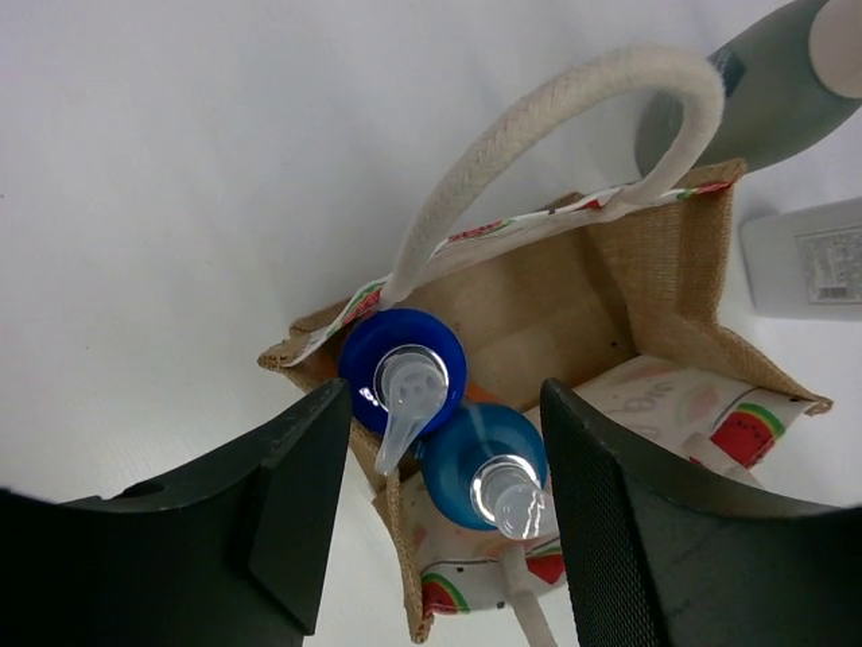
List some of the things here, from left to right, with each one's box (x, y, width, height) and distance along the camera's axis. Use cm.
burlap tote bag: [259, 47, 571, 596], 36.9 cm
blue pump bottle: [338, 309, 129, 165], 17.7 cm
blue pump bottle: [416, 403, 140, 138], 20.2 cm
grey-green bottle: [636, 0, 226, 174], 24.9 cm
white plastic bottle: [741, 198, 121, 123], 33.9 cm

